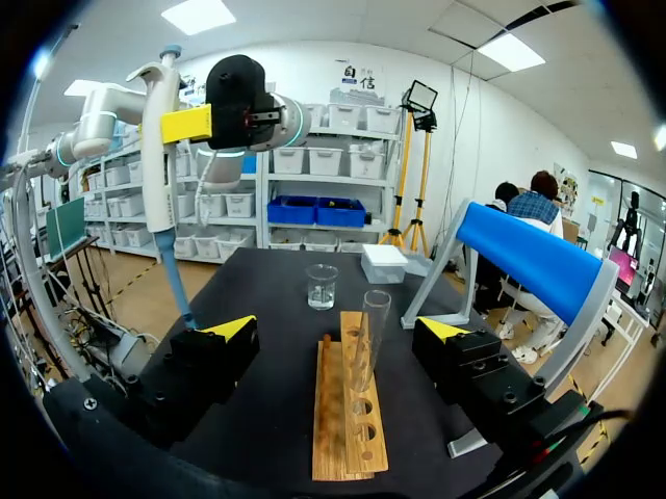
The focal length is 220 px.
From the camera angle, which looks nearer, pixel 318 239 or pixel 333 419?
pixel 333 419

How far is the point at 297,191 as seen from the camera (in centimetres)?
234.3

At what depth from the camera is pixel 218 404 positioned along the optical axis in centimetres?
21.2

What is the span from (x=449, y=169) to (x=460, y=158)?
23.7 cm

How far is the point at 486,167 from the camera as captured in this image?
7.472 ft

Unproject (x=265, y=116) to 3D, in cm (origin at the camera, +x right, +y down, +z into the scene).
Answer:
(-6.7, -11.9, 17.3)

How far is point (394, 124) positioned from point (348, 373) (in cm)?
191.9

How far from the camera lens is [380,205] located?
241.7cm

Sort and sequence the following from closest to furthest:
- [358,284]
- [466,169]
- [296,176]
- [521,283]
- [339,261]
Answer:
[521,283] < [358,284] < [339,261] < [296,176] < [466,169]

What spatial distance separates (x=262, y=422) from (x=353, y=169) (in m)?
1.813

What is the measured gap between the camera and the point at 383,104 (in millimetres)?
2012

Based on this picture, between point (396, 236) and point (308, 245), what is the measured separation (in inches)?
31.78

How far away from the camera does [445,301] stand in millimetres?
503

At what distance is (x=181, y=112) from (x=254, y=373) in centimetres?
34.5

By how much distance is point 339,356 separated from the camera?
323 millimetres

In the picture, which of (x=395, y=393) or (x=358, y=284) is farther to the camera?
(x=358, y=284)

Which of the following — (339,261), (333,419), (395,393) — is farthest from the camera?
(339,261)

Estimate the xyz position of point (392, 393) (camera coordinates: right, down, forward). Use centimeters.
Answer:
(8.2, 22.4, 26.6)

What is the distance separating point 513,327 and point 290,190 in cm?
262.6

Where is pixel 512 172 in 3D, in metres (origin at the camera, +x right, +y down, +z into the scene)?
(2.512, -1.034, 2.290)

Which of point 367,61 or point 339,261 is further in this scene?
point 367,61

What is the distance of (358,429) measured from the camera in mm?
148

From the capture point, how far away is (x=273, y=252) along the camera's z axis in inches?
28.93
